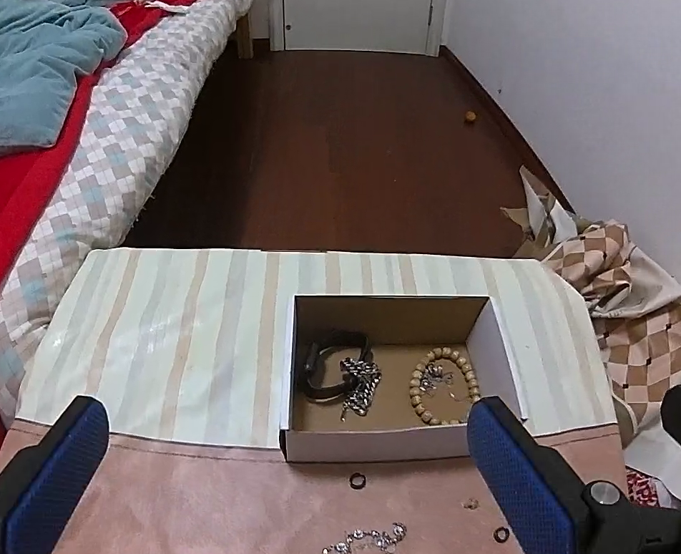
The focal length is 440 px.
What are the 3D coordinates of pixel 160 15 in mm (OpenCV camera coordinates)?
(-513, -784, 1054)

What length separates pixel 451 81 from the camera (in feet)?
6.52

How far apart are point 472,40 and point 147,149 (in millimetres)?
1762

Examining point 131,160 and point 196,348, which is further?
point 131,160

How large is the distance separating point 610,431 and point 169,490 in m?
0.41

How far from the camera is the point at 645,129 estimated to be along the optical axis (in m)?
0.83

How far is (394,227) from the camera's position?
1.21m

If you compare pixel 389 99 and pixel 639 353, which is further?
pixel 389 99

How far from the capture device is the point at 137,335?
15.40 inches

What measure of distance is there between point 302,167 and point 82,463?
52.78 inches

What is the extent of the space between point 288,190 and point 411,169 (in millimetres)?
425

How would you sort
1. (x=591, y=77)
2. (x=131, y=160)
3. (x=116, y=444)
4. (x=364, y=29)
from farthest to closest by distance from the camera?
(x=364, y=29), (x=591, y=77), (x=131, y=160), (x=116, y=444)

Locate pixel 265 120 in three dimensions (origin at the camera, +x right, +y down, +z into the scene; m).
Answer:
(-0.278, -0.596, 1.574)

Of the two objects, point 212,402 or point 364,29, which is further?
point 364,29

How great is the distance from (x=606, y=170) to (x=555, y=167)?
0.921 feet

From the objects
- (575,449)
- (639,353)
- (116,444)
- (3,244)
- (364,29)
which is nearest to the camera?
(116,444)

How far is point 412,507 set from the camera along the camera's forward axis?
1.017 feet

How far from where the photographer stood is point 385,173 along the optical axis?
1.38 meters

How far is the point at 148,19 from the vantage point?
1007mm

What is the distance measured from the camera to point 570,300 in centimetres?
45.5

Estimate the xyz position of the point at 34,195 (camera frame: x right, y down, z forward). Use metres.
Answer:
(-0.390, -0.106, 0.456)

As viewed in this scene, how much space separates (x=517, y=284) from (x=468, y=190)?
953mm

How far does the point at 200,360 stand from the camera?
0.38 meters
